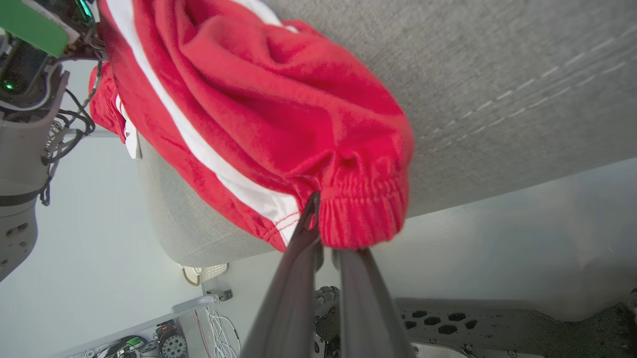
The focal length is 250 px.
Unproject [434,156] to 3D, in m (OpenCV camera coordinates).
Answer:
(0.044, -0.008, 0.093)

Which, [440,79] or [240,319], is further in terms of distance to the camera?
[240,319]

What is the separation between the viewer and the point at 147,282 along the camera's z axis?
1.065m

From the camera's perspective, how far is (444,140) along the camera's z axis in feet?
0.286

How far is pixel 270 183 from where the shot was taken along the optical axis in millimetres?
116

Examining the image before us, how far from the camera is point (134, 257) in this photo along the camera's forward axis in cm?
105.0

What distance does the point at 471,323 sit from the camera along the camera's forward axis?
11.18 inches

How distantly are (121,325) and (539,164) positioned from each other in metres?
1.438

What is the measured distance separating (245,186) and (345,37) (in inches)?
3.24

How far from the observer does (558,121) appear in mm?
67

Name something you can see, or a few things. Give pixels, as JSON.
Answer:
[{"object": "gathered waistband", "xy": [358, 218]}]

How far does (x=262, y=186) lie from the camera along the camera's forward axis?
0.120 meters

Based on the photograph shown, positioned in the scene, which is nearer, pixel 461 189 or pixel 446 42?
pixel 446 42

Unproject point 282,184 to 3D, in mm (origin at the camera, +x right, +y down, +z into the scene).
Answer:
(-17, 3, 115)

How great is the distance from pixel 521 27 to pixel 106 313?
143.3cm

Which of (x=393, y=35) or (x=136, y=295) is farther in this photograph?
(x=136, y=295)

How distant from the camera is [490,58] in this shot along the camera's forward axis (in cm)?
6.8

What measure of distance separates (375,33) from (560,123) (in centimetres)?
6.2
